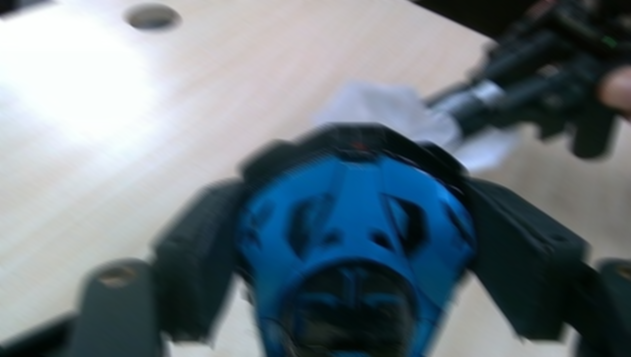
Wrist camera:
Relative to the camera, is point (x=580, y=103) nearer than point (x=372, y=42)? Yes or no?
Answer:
Yes
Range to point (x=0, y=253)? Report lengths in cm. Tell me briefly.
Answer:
Close to 20 centimetres.
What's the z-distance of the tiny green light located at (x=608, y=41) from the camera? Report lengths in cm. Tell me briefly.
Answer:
I'd say 16 centimetres.
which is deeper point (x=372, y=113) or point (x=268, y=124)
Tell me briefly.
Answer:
My answer is point (x=268, y=124).
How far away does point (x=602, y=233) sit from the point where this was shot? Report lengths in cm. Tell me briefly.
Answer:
Approximately 25 centimetres.
